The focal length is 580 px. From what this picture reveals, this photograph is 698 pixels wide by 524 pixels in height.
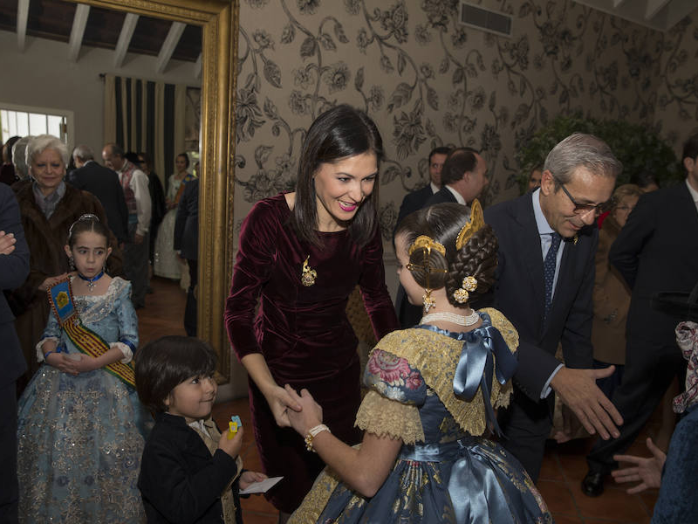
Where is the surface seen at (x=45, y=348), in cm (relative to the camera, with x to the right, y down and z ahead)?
(-117, 34, 226)

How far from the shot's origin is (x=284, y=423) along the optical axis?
147cm

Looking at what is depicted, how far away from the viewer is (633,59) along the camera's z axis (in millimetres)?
6032

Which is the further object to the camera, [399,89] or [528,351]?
[399,89]

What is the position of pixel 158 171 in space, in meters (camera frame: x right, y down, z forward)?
(-1.10, -0.52, 3.36)

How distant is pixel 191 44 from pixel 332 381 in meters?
2.31

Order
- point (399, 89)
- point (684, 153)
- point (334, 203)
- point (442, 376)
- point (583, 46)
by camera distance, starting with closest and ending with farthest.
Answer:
point (442, 376), point (334, 203), point (684, 153), point (399, 89), point (583, 46)

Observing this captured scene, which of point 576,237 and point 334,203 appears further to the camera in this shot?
point 576,237

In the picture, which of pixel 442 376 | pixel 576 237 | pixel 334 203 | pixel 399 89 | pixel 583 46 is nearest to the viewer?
pixel 442 376

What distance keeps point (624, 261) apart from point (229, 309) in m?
2.21

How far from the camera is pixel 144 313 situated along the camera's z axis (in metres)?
3.31

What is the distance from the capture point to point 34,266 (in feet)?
8.81

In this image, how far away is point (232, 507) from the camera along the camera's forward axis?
163cm

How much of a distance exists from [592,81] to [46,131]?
487 cm

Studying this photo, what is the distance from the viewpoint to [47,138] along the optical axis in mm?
2720

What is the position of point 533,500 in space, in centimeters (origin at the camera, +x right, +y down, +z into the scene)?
(44, 57, 141)

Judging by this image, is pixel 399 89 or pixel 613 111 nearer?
pixel 399 89

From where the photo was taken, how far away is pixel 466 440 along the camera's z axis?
1.44m

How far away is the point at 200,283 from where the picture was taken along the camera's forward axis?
3.58 metres

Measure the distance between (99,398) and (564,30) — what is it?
4969 millimetres

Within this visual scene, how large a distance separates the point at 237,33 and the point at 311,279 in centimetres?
214

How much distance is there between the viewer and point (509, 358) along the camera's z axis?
4.69 ft

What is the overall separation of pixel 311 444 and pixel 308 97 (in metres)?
2.82
